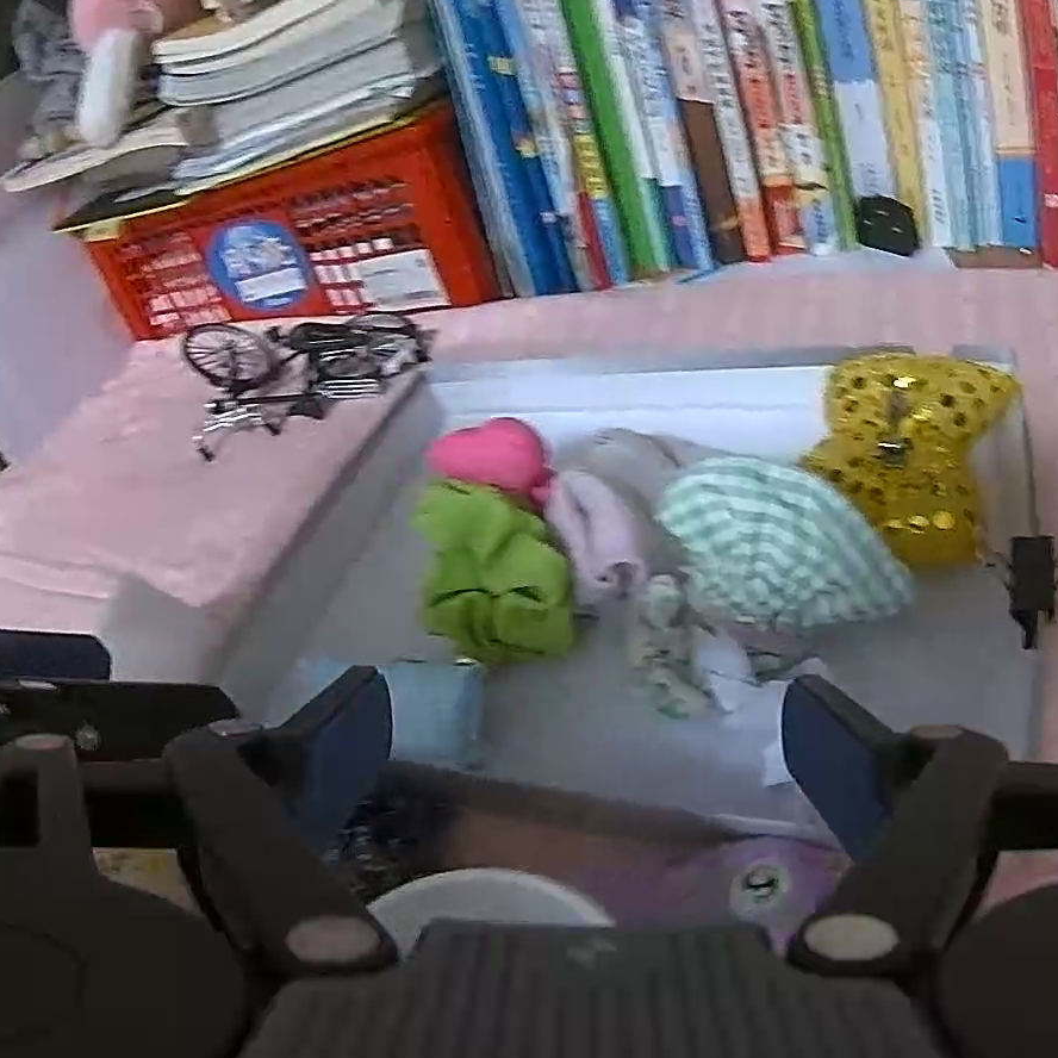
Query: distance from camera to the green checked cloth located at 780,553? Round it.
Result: about 26 cm
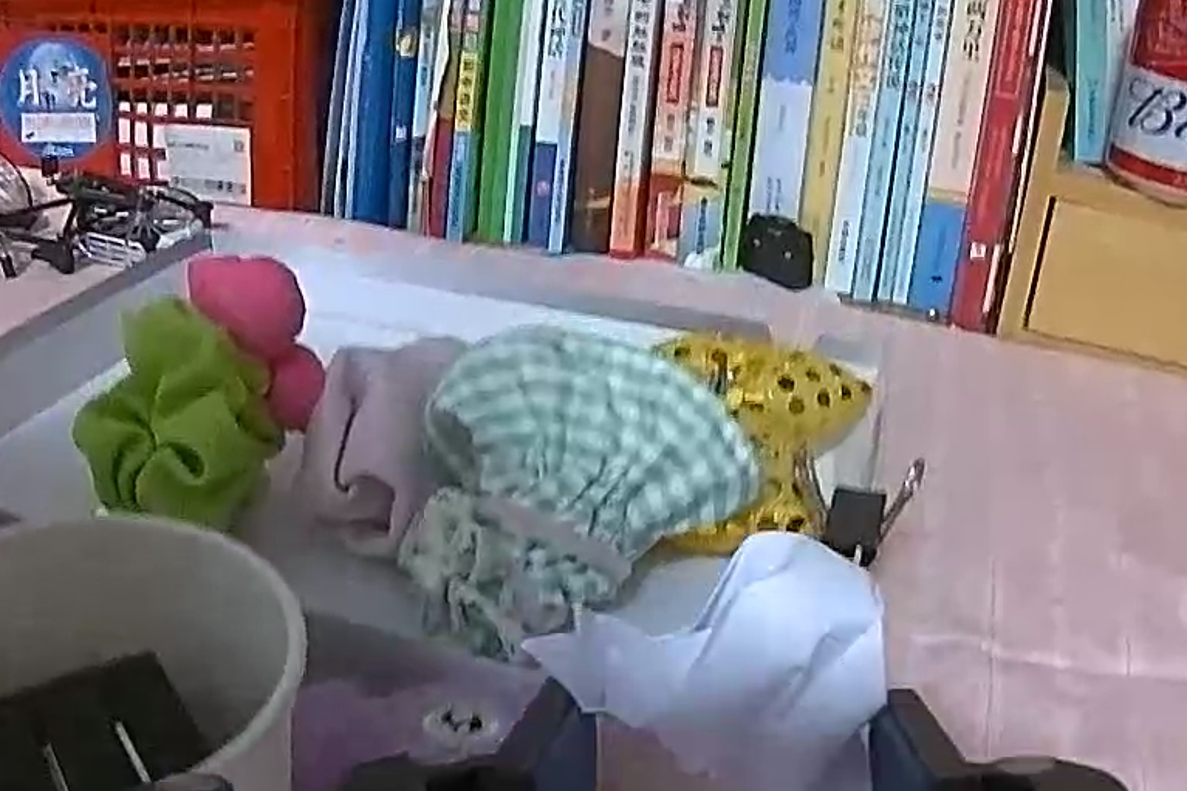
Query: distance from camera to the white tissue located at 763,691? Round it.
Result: about 14 cm
